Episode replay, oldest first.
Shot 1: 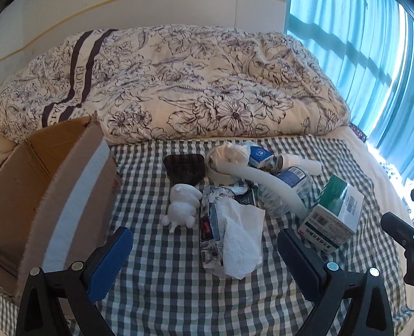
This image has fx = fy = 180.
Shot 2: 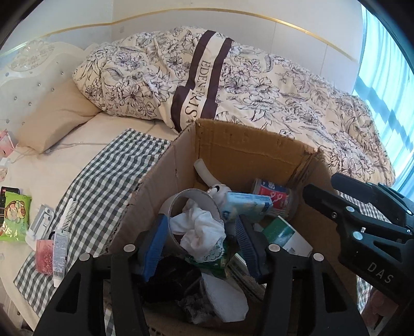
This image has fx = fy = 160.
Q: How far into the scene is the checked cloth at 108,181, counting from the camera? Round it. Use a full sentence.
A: The camera sees the checked cloth at 108,181 at a depth of 31 centimeters.
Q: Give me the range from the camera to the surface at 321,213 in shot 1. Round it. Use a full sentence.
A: Relative to the camera, the surface at 321,213 in shot 1 sits at a depth of 20 centimeters.
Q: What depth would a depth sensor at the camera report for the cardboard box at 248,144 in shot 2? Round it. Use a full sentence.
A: The cardboard box at 248,144 in shot 2 sits 25 centimeters from the camera.
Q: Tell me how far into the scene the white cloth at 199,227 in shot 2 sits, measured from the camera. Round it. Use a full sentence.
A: The distance between the camera and the white cloth at 199,227 in shot 2 comes out to 16 centimeters.
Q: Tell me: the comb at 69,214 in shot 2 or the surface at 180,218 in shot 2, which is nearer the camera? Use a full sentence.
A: Weighing the comb at 69,214 in shot 2 against the surface at 180,218 in shot 2 for camera distance, the nearer is the surface at 180,218 in shot 2.
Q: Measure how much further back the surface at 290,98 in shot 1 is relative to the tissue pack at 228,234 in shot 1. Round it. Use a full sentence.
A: The camera's distance to the surface at 290,98 in shot 1 is greater than its distance to the tissue pack at 228,234 in shot 1 by 21 centimeters.
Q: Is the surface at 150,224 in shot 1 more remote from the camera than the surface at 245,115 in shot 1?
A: no
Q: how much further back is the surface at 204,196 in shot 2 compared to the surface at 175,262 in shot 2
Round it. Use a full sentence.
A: The depth of the surface at 204,196 in shot 2 exceeds that of the surface at 175,262 in shot 2 by 4 centimeters.
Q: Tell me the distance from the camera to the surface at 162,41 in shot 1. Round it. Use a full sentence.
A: The surface at 162,41 in shot 1 has a depth from the camera of 55 centimeters.
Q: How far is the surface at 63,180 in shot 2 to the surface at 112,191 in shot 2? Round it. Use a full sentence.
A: The Euclidean distance from the surface at 63,180 in shot 2 to the surface at 112,191 in shot 2 measures 17 centimeters.
